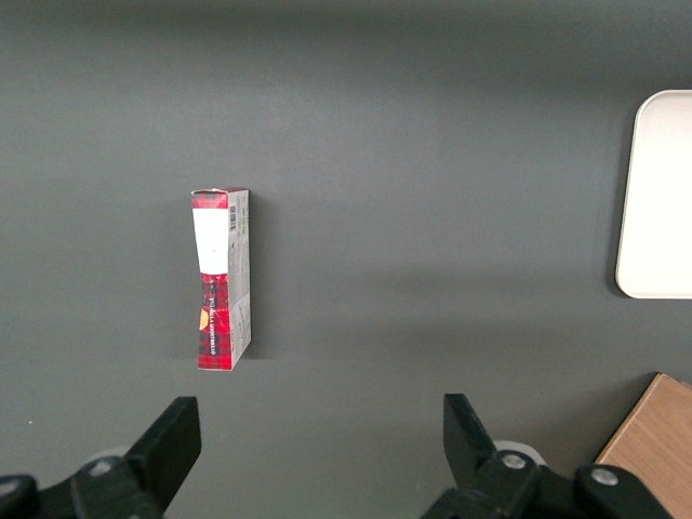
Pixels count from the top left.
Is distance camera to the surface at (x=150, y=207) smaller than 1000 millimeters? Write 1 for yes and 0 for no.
1
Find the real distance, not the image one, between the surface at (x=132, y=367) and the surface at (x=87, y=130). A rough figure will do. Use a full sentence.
Measured point to point, the surface at (x=132, y=367) and the surface at (x=87, y=130) are 308 millimeters apart.
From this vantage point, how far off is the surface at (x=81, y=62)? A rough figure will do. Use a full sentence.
Relative to the camera, the surface at (x=81, y=62) sits at a depth of 494 millimeters.
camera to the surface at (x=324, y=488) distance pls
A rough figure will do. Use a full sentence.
From where the picture was taken, the surface at (x=324, y=488) is about 602 millimeters away.
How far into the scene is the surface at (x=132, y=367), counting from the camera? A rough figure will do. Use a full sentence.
The distance from the camera to the surface at (x=132, y=367) is 564 millimeters.
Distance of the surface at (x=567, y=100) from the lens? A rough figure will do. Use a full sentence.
Relative to the camera, the surface at (x=567, y=100) sits at a depth of 512 millimeters.
